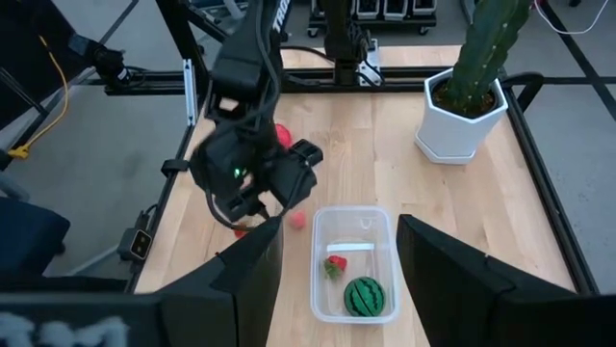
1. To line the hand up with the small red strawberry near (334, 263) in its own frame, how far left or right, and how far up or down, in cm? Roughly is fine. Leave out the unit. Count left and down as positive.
(-3, 26)
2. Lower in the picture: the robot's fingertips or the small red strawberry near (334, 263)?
the small red strawberry near (334, 263)
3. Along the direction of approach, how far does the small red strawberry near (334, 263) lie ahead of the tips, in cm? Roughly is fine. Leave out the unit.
33
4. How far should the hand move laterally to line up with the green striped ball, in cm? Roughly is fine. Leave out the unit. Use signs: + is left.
-7
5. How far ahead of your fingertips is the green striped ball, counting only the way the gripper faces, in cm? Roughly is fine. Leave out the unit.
27
